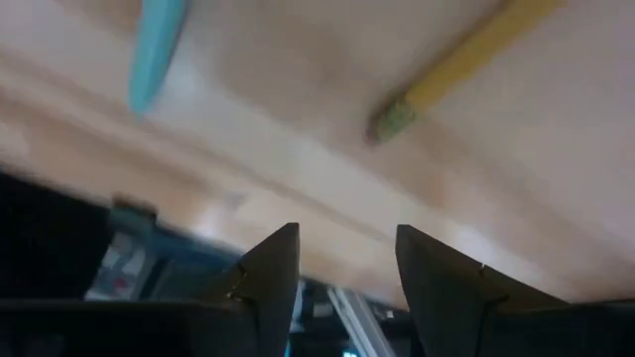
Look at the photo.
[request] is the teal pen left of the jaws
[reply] Yes
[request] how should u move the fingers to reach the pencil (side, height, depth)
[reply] 2.7 centimetres to the right, 5.5 centimetres up, 0.7 centimetres back
